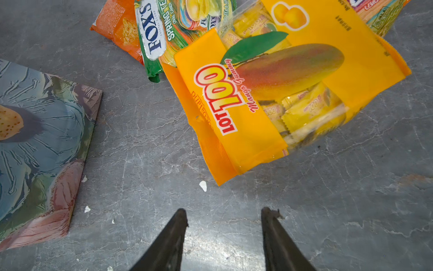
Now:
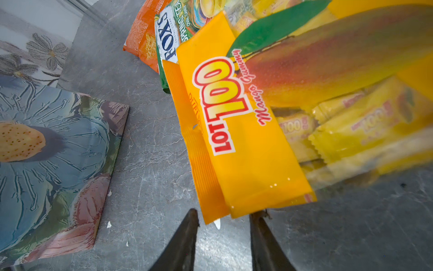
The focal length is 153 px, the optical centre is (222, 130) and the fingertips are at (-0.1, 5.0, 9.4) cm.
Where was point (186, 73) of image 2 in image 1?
[187, 75]
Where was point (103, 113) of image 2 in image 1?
[77, 97]
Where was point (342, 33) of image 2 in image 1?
[294, 55]
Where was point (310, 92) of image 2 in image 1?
[280, 90]
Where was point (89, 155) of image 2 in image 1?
[66, 139]
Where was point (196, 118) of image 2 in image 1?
[199, 110]
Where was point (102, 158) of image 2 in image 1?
[77, 143]
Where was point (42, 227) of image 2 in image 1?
[19, 211]
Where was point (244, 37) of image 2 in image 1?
[233, 51]
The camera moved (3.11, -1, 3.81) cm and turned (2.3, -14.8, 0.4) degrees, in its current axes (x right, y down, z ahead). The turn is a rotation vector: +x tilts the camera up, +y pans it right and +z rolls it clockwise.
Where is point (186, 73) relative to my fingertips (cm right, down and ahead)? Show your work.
Match in image 1: (187, 75)
Lens distortion: small
Corrected for the turn = (187, 75) rotated by (-2.3, 14.8, -0.4) degrees = (227, 83)
Disparity in x = 227 - 186 = 41 px
Pixels from centre = 227 - 222 = 5 px
Depth = (focal length * move right - pixels from centre * move ahead) / disparity = (153 * 3.11 - 5 * 3.81) / 41 = (475.83 - 19.05) / 41 = 456.78 / 41 = 11.1 cm
Right of the camera: about -2.6 cm
Down from the camera: about -3.8 cm
Offset = (right, down, depth) - fingertips = (-2.6, -3.8, 11.1) - (-0.1, 5.0, 9.4) = (-2.5, -8.8, 1.7) cm
Between the fingers? no
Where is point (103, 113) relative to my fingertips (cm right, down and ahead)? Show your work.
Match in image 1: (77, 97)
Lens distortion: small
Corrected for the turn = (77, 97) rotated by (-2.3, 14.8, -0.4) degrees = (139, 109)
Disparity in x = 139 - 103 = 36 px
Pixels from centre = 139 - 222 = -83 px
Depth = (focal length * move right - pixels from centre * move ahead) / disparity = (153 * 3.11 - (-83) * 3.81) / 36 = (475.83 - (-316.23)) / 36 = 792.06 / 36 = 22.0 cm
Right of the camera: about -17.1 cm
Down from the camera: about -2.2 cm
Offset = (right, down, depth) - fingertips = (-17.1, -2.2, 22.0) - (-0.1, 5.0, 9.4) = (-17.0, -7.2, 12.6) cm
Between the fingers? no
